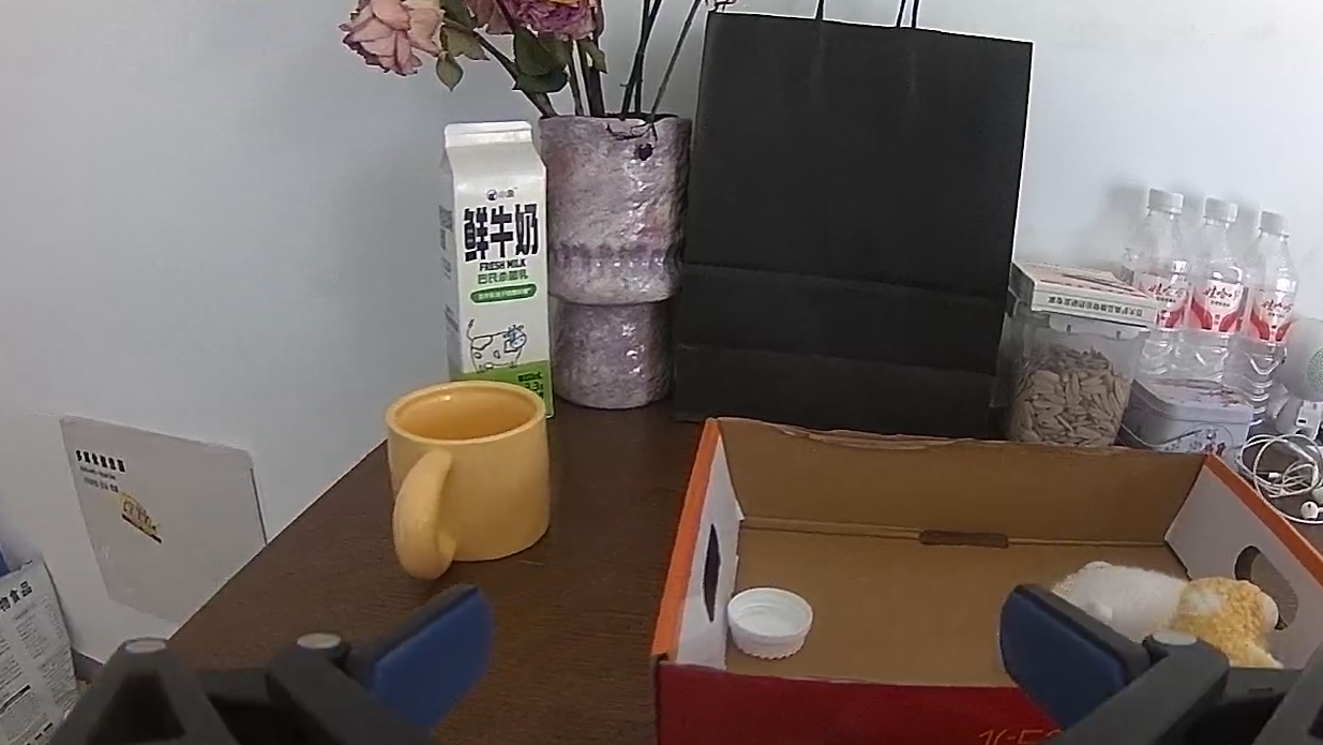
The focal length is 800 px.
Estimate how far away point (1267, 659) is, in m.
0.281
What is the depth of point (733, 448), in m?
0.468
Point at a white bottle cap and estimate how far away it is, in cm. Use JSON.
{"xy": [766, 620], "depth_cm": 37.2}
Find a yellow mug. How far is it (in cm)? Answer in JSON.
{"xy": [469, 446], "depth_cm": 40.0}
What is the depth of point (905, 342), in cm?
61.2
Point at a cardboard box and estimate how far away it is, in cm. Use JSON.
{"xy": [903, 542], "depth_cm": 47.5}
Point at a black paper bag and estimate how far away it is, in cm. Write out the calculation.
Position in the image: (856, 155)
Opposite edges: (693, 156), (1018, 188)
Apparent span = sqrt((1018 - 693)^2 + (188 - 156)^2) = 327 px
Physical span ≈ 24.6 cm
Distance = focal length * physical span / apparent span = 800 * 24.6 / 327 = 60.2 cm
